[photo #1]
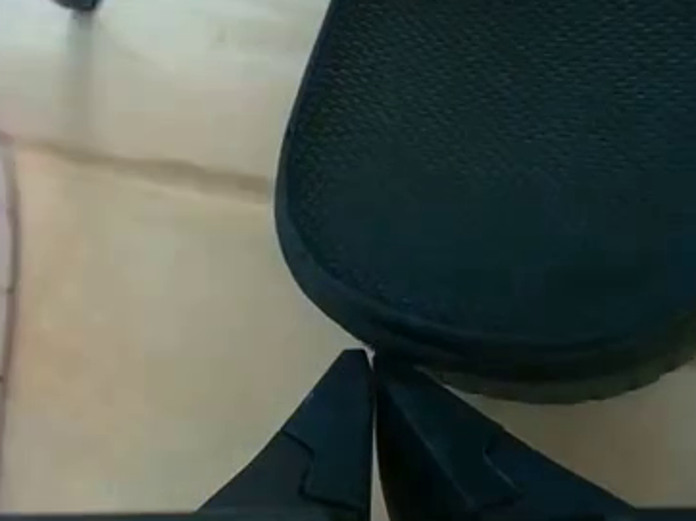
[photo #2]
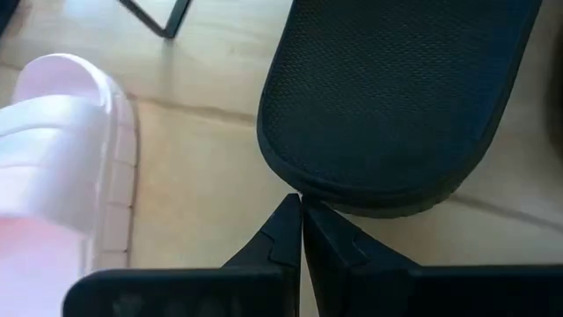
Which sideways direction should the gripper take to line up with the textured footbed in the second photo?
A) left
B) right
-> B
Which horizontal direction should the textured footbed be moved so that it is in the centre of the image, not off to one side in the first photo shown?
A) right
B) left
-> B
